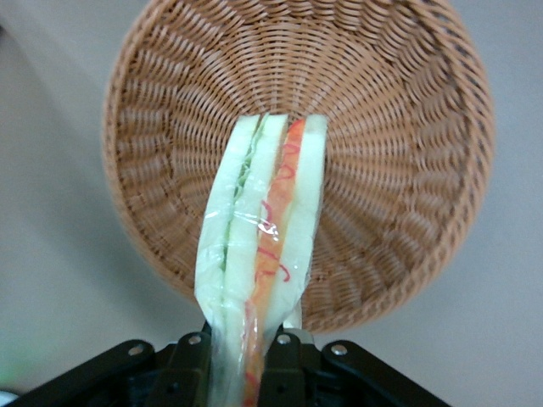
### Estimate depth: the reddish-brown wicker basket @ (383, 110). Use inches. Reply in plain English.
The distance between the lens and the reddish-brown wicker basket @ (383, 110) is 10.2 in.

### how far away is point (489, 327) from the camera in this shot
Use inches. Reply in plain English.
Point (489, 327) sits 11.7 in from the camera.

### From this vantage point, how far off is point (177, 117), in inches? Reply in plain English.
Point (177, 117) lies at roughly 11.8 in from the camera.

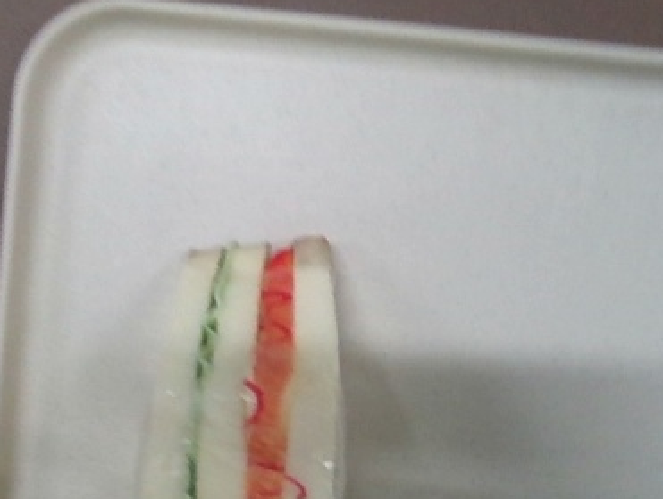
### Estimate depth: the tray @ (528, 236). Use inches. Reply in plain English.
The distance between the lens and the tray @ (528, 236) is 9.0 in.

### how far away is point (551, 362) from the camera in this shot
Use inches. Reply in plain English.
Point (551, 362) sits 9.0 in from the camera.

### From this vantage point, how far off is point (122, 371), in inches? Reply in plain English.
Point (122, 371) lies at roughly 8.8 in from the camera.

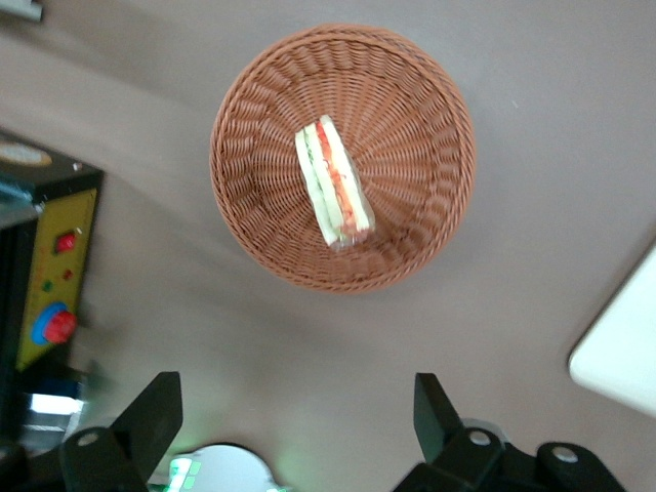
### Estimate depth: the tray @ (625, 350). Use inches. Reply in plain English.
The distance between the lens and the tray @ (625, 350) is 21.2 in.

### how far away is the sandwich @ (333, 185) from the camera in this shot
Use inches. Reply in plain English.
The sandwich @ (333, 185) sits 16.1 in from the camera.

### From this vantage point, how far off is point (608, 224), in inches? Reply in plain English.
Point (608, 224) lies at roughly 19.3 in from the camera.

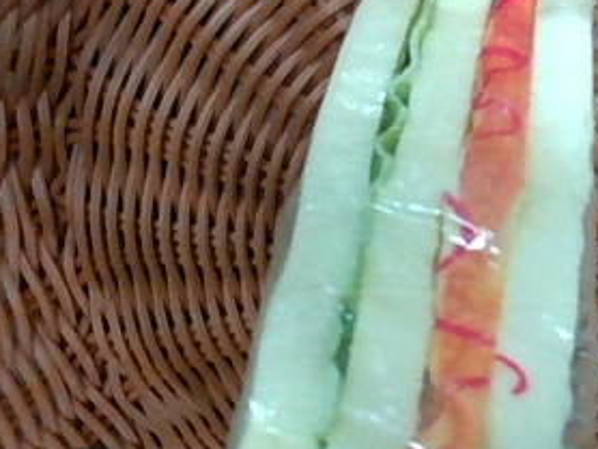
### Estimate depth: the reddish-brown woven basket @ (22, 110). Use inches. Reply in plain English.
The distance between the lens and the reddish-brown woven basket @ (22, 110) is 8.3 in.

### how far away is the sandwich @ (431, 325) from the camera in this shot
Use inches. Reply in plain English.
The sandwich @ (431, 325) sits 5.2 in from the camera.

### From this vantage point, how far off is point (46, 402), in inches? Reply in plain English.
Point (46, 402) lies at roughly 8.7 in from the camera.

